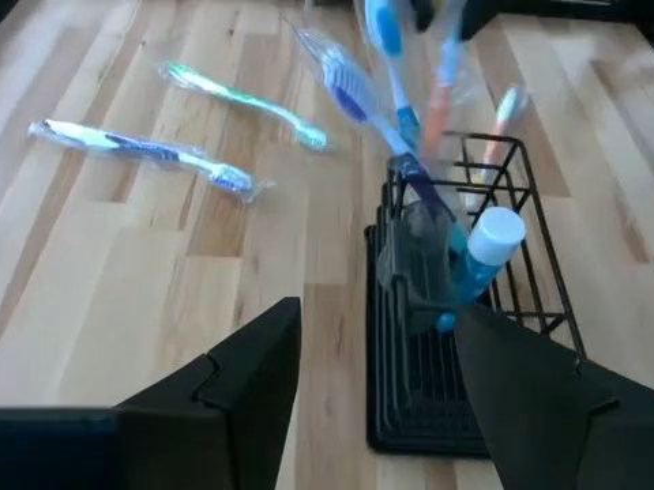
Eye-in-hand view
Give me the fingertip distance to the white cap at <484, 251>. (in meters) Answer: 0.118 m
